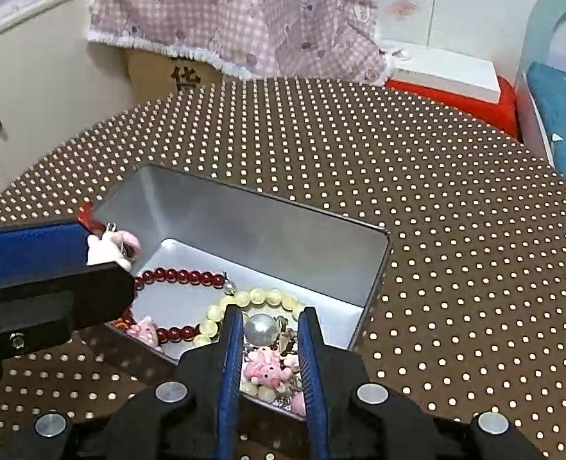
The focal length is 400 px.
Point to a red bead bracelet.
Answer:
(180,278)

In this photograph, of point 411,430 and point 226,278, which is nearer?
point 411,430

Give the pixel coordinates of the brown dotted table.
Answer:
[494,251]

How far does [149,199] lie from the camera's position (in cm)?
22.8

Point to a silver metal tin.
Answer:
[372, 277]

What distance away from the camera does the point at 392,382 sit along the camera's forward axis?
0.191 metres

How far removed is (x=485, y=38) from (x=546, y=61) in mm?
257

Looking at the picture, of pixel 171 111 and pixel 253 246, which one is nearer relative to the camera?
pixel 253 246

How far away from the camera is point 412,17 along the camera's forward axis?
1.296 metres

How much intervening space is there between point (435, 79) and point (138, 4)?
0.928 meters

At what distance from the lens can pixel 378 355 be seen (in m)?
0.203

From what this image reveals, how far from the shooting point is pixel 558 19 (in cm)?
102.1

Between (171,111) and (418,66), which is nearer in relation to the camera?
(171,111)

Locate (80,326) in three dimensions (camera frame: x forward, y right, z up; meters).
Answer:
(0.097, -0.056, -0.027)

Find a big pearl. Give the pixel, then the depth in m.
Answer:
(261, 330), 0.135 m

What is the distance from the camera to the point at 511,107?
1.150m

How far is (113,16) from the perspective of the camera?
2.949 ft

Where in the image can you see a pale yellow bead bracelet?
(263, 298)

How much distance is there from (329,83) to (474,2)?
118.5 cm

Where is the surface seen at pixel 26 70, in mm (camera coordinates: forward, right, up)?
(768, -628, 389)

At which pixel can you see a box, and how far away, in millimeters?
(158, 77), 1059 millimeters

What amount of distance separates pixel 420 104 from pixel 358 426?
38.3cm

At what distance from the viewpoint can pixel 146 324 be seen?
20.9cm
